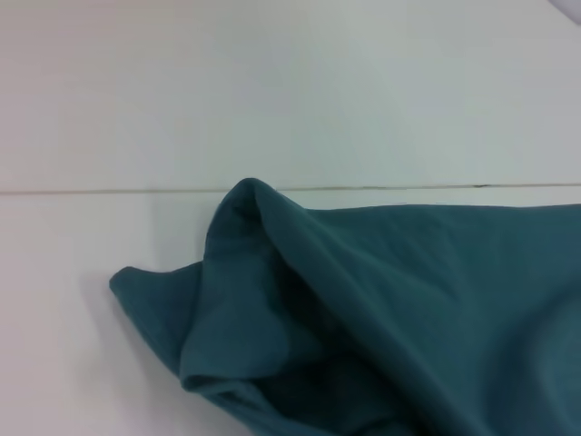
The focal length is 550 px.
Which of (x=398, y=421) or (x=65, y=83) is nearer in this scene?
(x=398, y=421)

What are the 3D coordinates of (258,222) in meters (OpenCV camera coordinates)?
(-0.015, 0.001, 0.322)

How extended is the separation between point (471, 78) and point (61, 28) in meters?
0.402

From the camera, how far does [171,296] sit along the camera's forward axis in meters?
0.277

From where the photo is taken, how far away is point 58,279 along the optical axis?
0.268m

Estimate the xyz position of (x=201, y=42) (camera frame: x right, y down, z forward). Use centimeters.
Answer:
(-6.9, -15.0, 46.2)

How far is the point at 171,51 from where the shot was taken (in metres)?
0.437

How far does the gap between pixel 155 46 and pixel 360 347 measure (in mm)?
286

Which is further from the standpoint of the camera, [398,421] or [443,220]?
[443,220]

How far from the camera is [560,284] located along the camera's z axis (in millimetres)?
384

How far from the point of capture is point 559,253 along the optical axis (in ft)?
1.340

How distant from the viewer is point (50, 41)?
396 mm

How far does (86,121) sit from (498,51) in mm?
515

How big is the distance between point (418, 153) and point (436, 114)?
0.076 meters

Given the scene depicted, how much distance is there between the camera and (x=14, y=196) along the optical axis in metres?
0.294

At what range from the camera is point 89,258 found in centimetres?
28.2

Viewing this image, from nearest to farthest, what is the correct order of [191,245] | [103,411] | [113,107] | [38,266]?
[103,411], [38,266], [191,245], [113,107]

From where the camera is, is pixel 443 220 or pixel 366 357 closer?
pixel 366 357

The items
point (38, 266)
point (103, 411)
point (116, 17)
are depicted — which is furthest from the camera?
point (116, 17)

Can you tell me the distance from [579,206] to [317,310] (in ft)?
0.954

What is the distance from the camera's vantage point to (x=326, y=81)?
483 millimetres

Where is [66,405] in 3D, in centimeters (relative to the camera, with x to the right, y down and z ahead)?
(-9.0, 7.6, 23.0)

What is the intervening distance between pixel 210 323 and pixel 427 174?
0.235 meters
